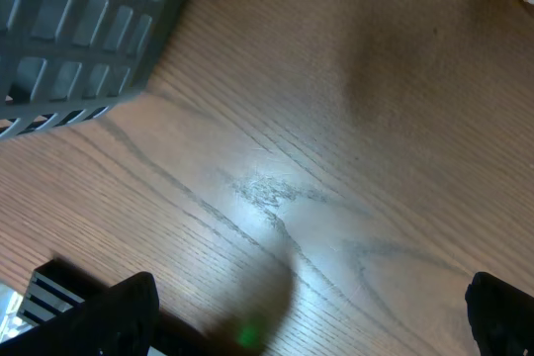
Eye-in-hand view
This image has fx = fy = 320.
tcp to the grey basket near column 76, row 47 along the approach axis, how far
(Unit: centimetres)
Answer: 9.9 centimetres
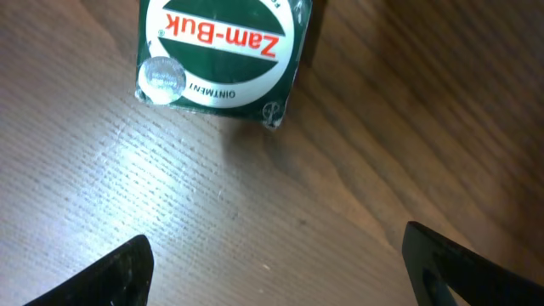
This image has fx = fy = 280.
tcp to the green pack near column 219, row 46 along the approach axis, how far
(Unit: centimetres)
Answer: 4.1 centimetres
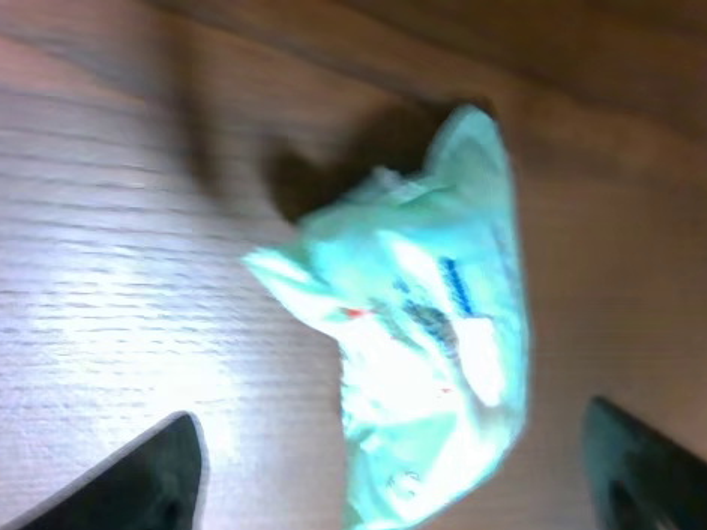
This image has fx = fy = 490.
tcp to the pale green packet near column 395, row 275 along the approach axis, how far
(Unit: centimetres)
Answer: 3.3 centimetres
